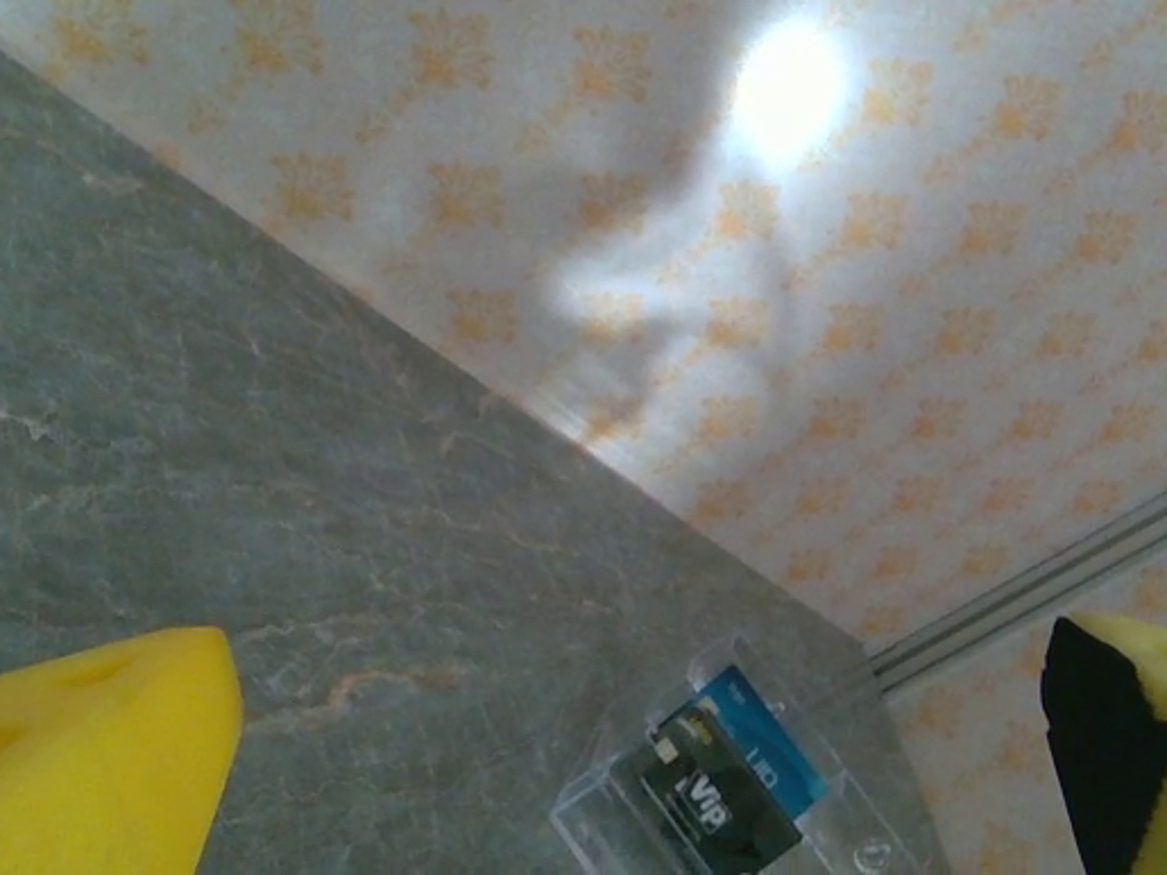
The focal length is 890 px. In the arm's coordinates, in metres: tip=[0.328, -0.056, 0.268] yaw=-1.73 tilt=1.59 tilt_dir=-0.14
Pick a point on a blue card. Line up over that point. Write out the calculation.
Blue card: pixel (764, 742)
Going straight down, the gripper lands: below the image
Error right in the image ≈ 0.283 m
Error up in the image ≈ 0.267 m
Image right, in the arm's axes = (cos(yaw), sin(yaw)) = (cos(-1.73), sin(-1.73)) = (-0.159, -0.987)
Image up, in the arm's axes = (-sin(yaw), cos(yaw)) = (0.987, -0.159)
Move = error right · image right + error up · image up = 0.283 · (-0.159, -0.987) + 0.267 · (0.987, -0.159) = (0.219, -0.322) m
Target = tip + move = (0.328, -0.056) + (0.219, -0.322) = (0.547, -0.378) m
Distance to move = √(0.219² + (-0.322)²) = 0.389 m
Already lined up (within 0.02 m)? 0.389 ≥ 0.02, so no
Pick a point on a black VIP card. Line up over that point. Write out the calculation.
Black VIP card: pixel (703, 799)
Going straight down, the gripper lands: below the image
Error right in the image ≈ 0.276 m
Error up in the image ≈ 0.247 m
Image right, in the arm's axes = (cos(yaw), sin(yaw)) = (cos(-1.73), sin(-1.73)) = (-0.159, -0.987)
Image up, in the arm's axes = (-sin(yaw), cos(yaw)) = (0.987, -0.159)
Move = error right · image right + error up · image up = 0.276 · (-0.159, -0.987) + 0.247 · (0.987, -0.159) = (0.200, -0.312) m
Target = tip + move = (0.328, -0.056) + (0.200, -0.312) = (0.528, -0.368) m
Distance to move = √(0.200² + (-0.312)²) = 0.371 m
Already lined up (within 0.02 m)? 0.371 ≥ 0.02, so no
